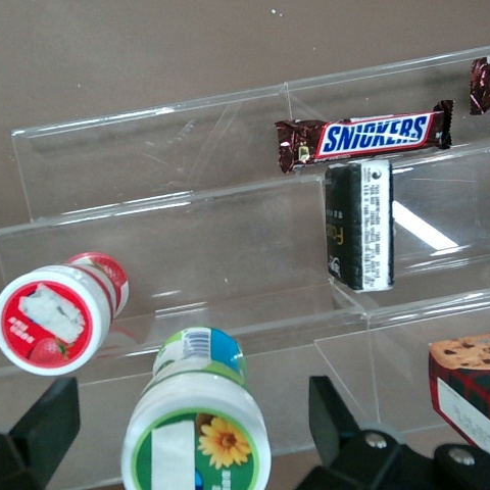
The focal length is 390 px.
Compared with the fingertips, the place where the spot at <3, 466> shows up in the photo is lower.
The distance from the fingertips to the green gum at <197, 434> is 2.2 cm.
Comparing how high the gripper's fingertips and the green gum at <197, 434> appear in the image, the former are higher.
